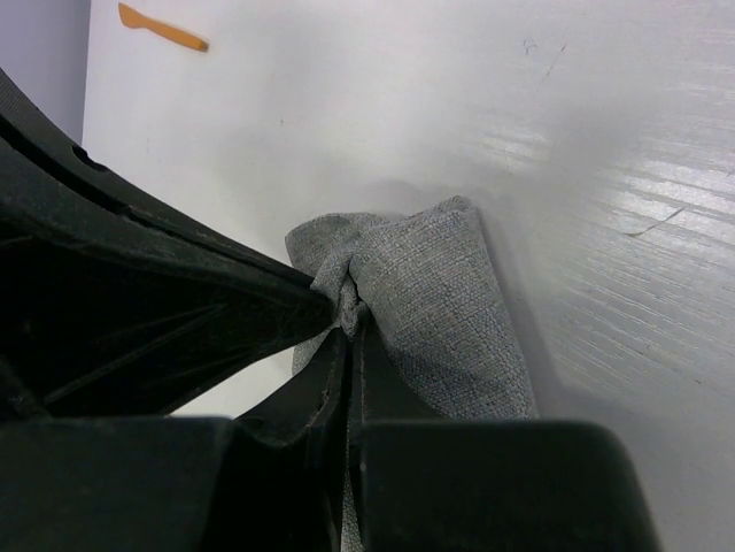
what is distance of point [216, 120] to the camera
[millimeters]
Roughly 255 millimeters.

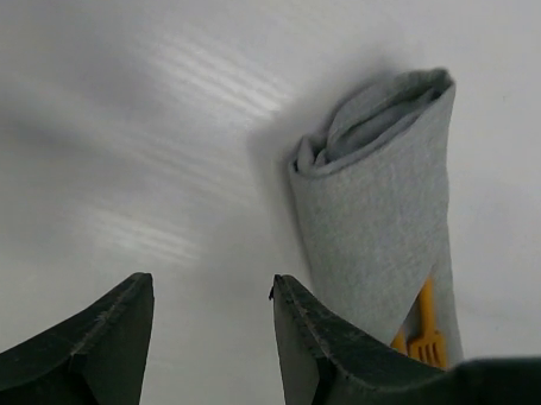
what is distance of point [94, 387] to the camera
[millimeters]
Roughly 77 millimeters.

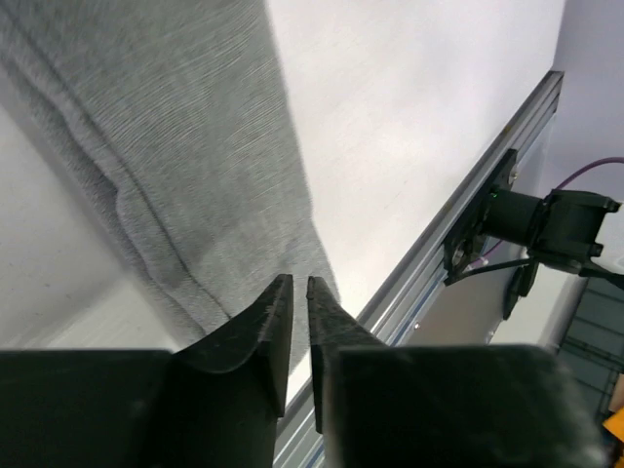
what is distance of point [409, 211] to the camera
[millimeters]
Roughly 336 millimeters.

